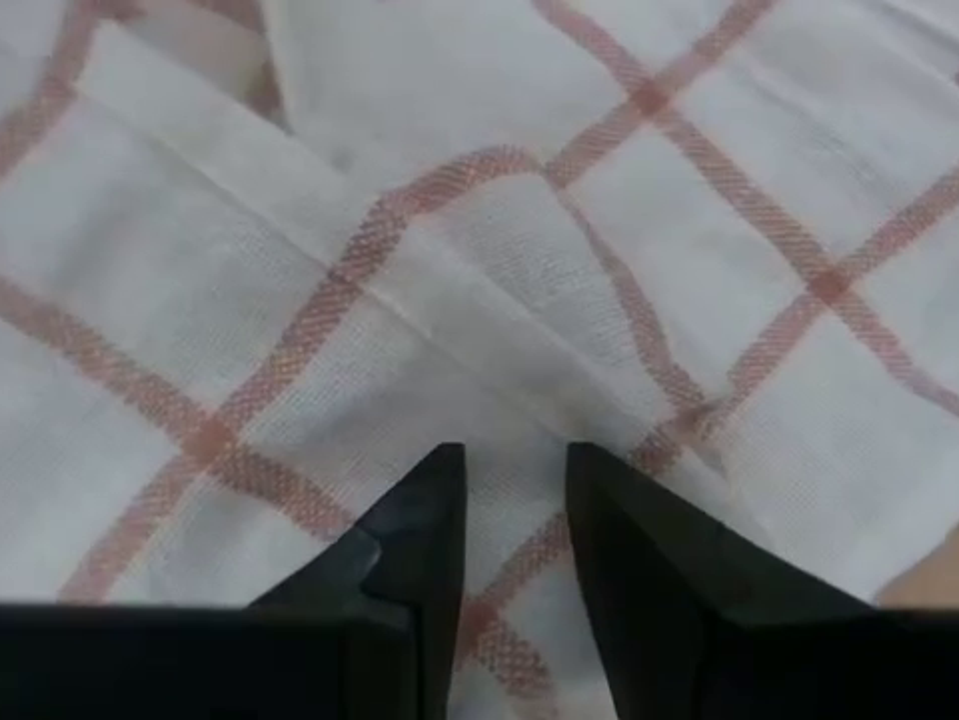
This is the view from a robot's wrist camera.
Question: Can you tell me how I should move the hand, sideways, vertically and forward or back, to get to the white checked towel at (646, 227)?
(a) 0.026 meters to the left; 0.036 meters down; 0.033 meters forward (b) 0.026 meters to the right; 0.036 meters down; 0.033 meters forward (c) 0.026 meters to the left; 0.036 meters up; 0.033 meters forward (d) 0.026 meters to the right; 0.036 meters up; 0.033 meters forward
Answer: (d) 0.026 meters to the right; 0.036 meters up; 0.033 meters forward

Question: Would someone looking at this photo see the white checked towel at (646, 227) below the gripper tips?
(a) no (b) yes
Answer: (a) no

